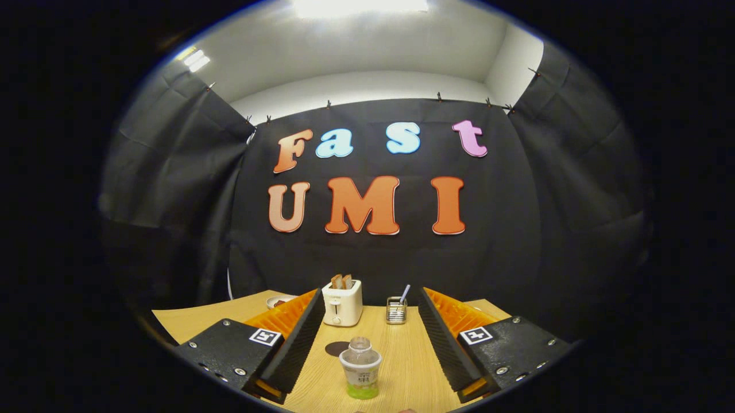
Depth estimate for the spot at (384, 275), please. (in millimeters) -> approx. 752 millimeters
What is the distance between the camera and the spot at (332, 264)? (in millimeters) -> approx. 804 millimeters
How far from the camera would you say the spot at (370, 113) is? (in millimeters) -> approx. 1009 millimeters
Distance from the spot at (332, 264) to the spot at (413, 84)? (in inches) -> approx. 75.4 inches
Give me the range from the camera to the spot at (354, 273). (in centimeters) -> approx. 77.6 centimeters
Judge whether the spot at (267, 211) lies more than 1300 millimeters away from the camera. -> no
